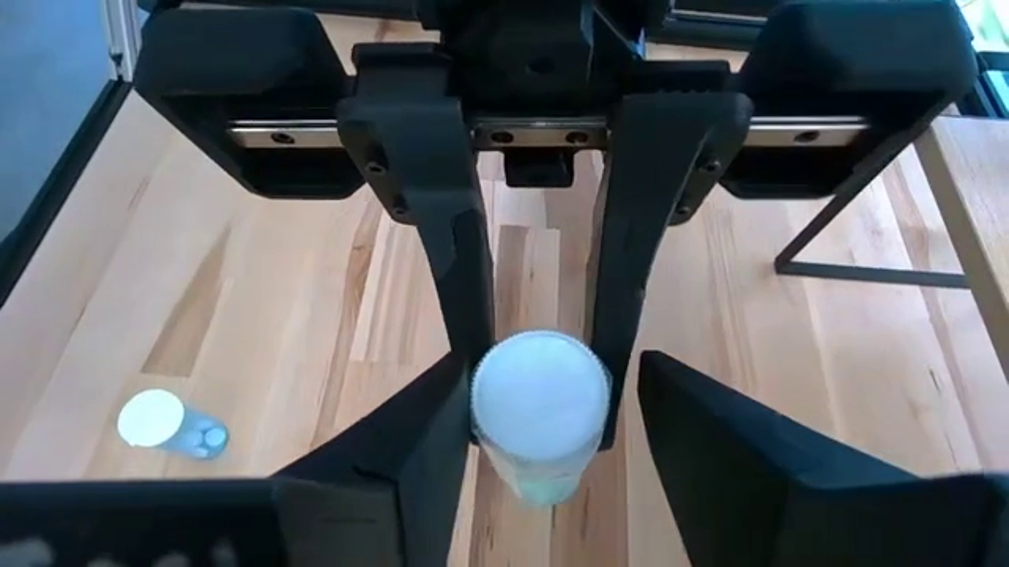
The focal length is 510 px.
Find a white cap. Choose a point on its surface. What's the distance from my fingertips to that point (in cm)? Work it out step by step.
Where the fingertips would meet: pixel (564, 371), depth ≈ 10.9 cm
White cap: pixel (152, 415), depth ≈ 24.4 cm
Ahead = object depth - fingertip depth = 24.4 - 10.9 = 13.5 cm
Right of the fingertips ≈ -18.5 cm
Down from the fingertips ≈ 4.4 cm
Total distance = sqrt(ahead^2 + right^2 + down^2) = sqrt(13.5^2 + (-18.5)^2 + 4.4^2) = 23.3 cm
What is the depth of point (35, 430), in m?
0.292
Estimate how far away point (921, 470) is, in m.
0.311
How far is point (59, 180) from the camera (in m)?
0.372
